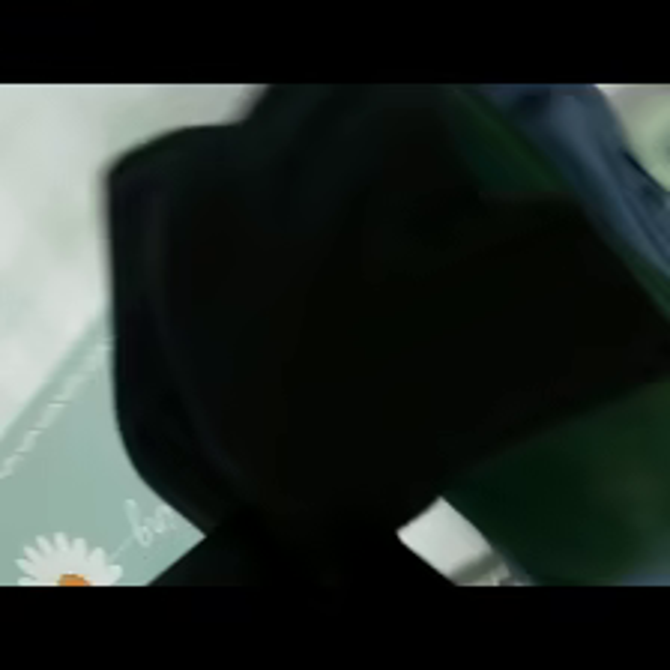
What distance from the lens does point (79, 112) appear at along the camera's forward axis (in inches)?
17.96

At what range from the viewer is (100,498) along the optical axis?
57.4 centimetres

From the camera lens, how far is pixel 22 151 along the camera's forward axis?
0.48 m

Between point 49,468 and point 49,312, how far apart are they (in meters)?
0.14

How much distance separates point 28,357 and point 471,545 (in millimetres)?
366

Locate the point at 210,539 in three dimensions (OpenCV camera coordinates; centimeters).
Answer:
(-1.8, 3.7, 15.2)

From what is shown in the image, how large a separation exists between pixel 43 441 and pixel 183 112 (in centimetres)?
29.4

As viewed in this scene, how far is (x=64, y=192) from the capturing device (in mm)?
483

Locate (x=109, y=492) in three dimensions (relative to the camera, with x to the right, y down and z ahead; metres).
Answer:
(-0.151, 0.100, 0.570)

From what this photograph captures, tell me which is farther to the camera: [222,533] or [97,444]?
[97,444]

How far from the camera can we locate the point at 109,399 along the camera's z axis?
21.11 inches

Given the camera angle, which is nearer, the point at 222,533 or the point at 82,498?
the point at 222,533

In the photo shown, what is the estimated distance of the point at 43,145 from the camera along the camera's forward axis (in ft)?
1.55

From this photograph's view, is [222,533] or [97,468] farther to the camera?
[97,468]

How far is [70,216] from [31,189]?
0.03 metres

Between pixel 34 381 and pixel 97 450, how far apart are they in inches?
2.93

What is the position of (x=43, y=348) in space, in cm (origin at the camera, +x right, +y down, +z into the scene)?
(-19.4, -1.9, 53.7)

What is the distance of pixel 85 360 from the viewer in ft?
1.74

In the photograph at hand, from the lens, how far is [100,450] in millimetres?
556

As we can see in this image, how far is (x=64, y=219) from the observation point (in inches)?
19.32

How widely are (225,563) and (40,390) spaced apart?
455 mm
